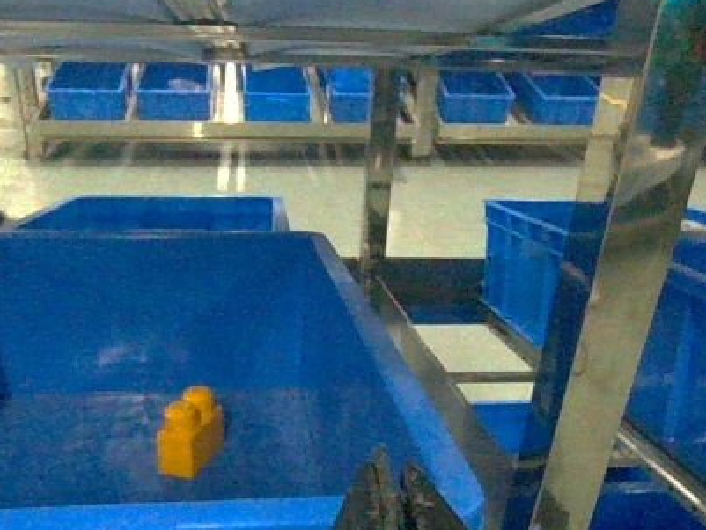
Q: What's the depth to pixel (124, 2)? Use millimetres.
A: 430 mm.
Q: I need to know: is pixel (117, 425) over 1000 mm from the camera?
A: No.
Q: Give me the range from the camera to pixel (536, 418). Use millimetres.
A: 407 mm.
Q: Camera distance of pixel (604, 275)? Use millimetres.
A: 348 mm.
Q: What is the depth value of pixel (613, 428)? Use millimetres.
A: 386 mm.
